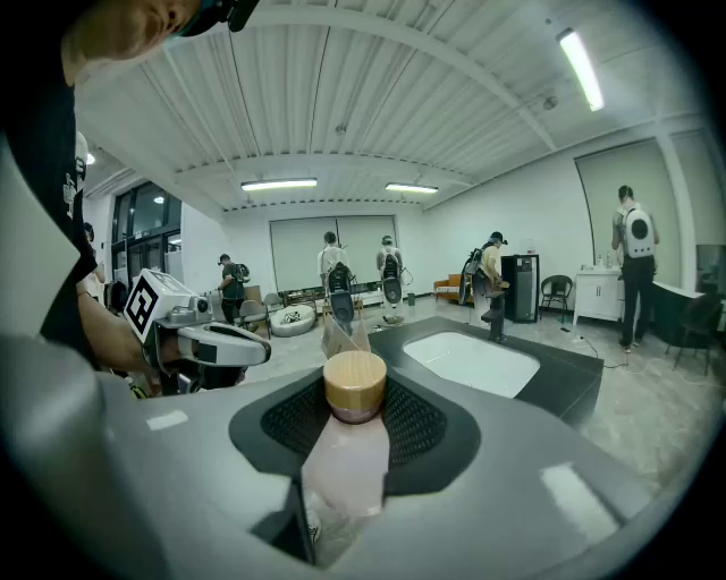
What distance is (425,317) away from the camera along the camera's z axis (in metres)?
3.10

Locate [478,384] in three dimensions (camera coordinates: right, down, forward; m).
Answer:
(0.306, 0.257, 0.368)

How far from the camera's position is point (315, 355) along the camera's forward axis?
2169mm

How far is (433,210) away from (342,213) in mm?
2672

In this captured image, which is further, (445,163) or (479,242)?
(479,242)

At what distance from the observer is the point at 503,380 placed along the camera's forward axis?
1.146 ft

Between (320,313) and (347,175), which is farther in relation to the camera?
(320,313)

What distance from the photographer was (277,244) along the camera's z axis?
3.98 meters

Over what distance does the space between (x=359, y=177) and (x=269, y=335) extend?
3489 mm

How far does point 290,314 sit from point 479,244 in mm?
4361

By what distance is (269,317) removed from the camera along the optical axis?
10.793 feet

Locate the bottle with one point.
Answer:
(346, 454)

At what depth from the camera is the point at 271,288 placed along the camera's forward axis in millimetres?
3960

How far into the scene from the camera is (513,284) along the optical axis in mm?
2138

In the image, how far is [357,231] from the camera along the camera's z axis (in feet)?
14.89

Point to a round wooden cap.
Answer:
(354, 386)

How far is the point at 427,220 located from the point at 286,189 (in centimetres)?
402.5

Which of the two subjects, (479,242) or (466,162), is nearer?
(466,162)

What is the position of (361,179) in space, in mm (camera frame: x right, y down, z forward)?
(-21, -2182, 3135)
